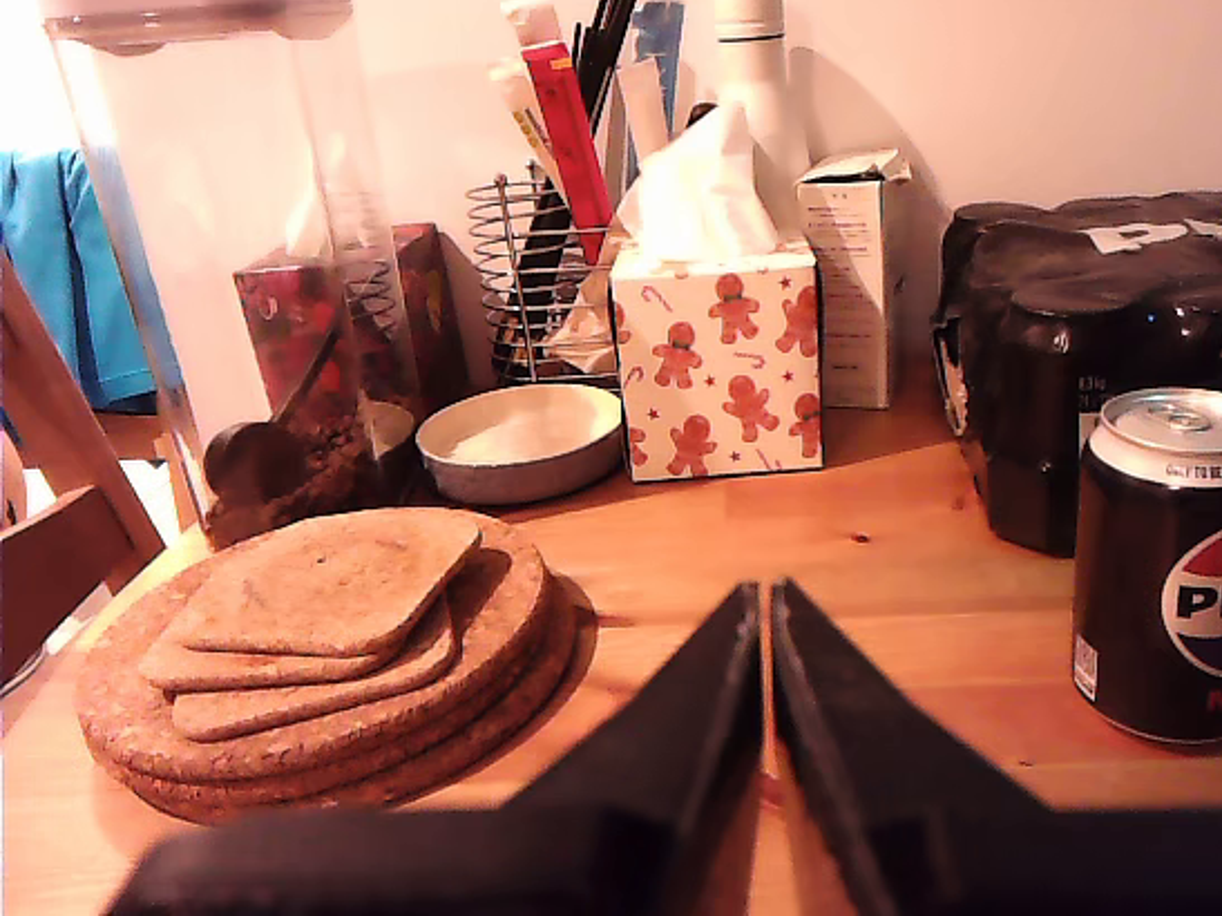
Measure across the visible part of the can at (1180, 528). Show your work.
Physical size ≈ 12.9 cm
Edges: (1166, 740), (1190, 390)
Size in pixels = sqrt((1190 - 1166)^2 + (740 - 390)^2) = 351 px
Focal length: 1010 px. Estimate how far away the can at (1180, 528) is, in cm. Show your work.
Depth = focal length * physical size / size in pixels = 1010 * 12.9 / 351 = 37.1 cm
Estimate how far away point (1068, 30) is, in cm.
66.5
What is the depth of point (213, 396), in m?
0.53
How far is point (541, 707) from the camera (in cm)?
41.7
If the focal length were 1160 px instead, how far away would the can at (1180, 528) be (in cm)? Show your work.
Depth = focal length * physical size / size in pixels = 1160 * 12.9 / 351 = 42.6 cm
